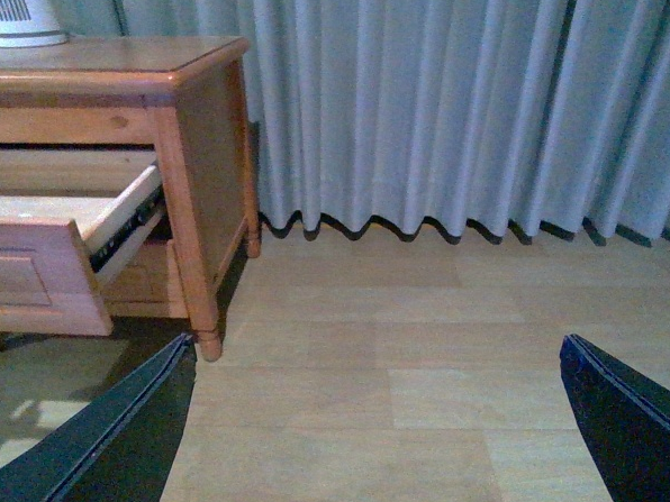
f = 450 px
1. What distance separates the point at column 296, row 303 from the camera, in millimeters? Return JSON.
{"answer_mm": 969}
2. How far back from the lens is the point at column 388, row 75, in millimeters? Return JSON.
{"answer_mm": 982}
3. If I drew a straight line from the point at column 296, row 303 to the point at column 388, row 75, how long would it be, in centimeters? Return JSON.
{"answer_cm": 53.9}
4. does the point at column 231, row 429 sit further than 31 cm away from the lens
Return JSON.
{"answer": true}
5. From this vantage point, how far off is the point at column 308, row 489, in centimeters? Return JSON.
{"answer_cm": 61.3}
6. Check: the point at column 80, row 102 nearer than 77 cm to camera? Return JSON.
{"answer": true}
